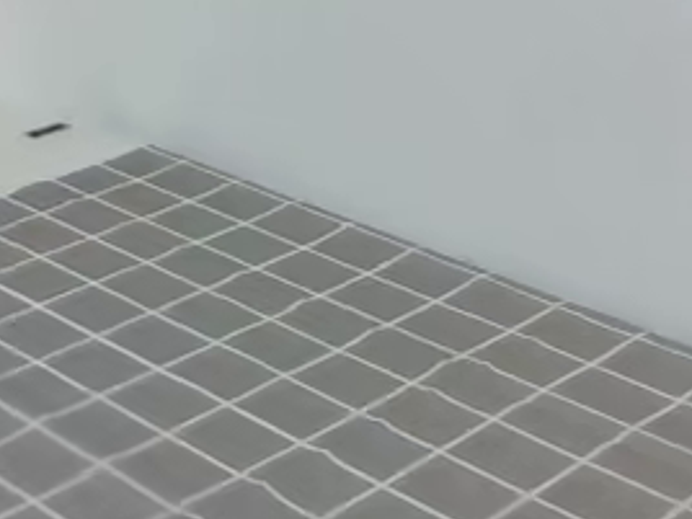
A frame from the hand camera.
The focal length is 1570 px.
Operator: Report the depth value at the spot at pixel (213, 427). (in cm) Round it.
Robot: 72 centimeters, roughly.
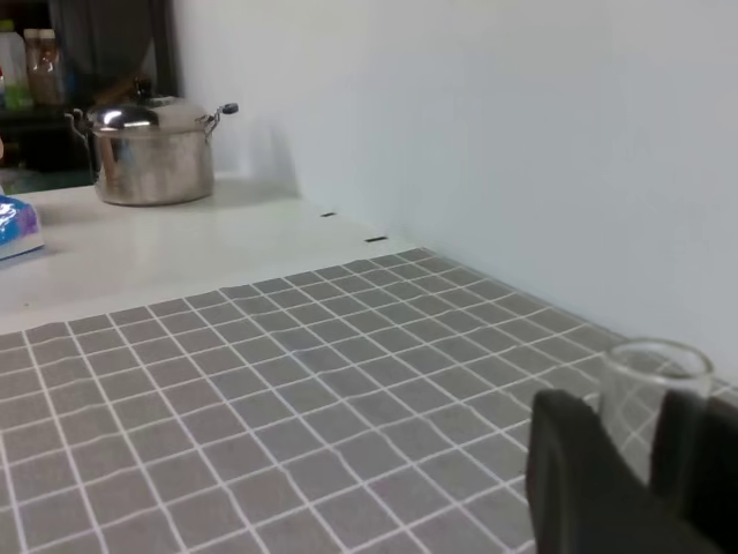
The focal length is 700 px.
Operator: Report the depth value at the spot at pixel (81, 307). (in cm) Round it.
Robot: 74 centimeters, roughly.
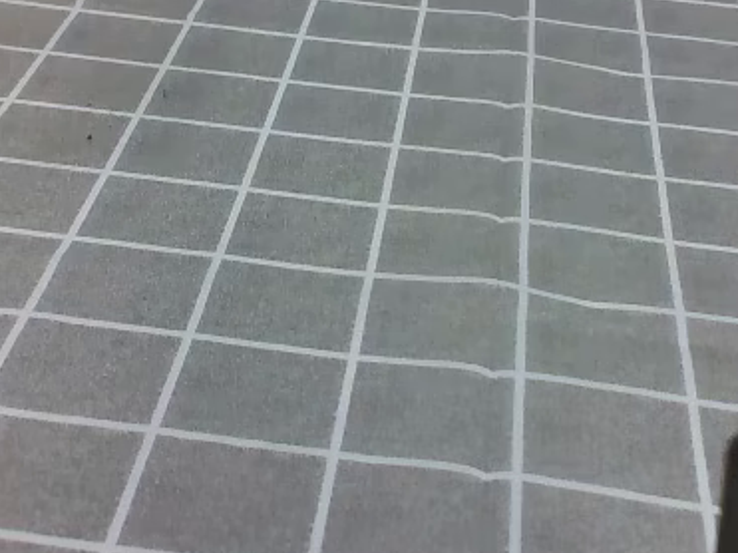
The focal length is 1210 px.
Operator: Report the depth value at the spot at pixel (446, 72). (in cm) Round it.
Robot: 48 centimeters, roughly.
